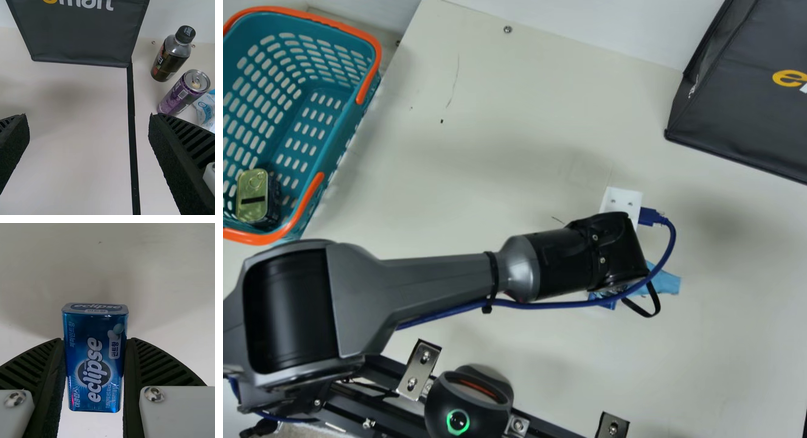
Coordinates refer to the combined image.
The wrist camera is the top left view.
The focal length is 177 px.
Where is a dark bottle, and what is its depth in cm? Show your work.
Location: (172, 55)
Opposite edges: (160, 81), (188, 25)
Size in the image = sqrt((188 - 160)**2 + (81 - 25)**2) = 63 px
Actual size ~ 16.7 cm
Distance = focal length * actual size / size in the image = 177 * 16.7 / 63 = 46.9 cm
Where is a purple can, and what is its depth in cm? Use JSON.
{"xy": [181, 94], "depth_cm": 37.1}
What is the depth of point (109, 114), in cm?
47.3
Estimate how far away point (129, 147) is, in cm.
44.0
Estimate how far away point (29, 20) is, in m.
0.415
